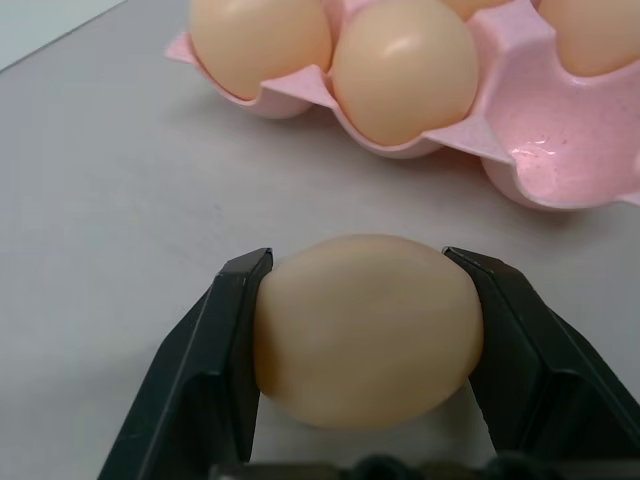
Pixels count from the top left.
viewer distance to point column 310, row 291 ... 0.073 m
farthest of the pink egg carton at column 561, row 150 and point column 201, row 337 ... the pink egg carton at column 561, row 150
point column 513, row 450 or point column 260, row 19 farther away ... point column 260, row 19
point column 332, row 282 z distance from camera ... 0.073 m
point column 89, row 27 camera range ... 0.163 m
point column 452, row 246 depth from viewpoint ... 0.105 m
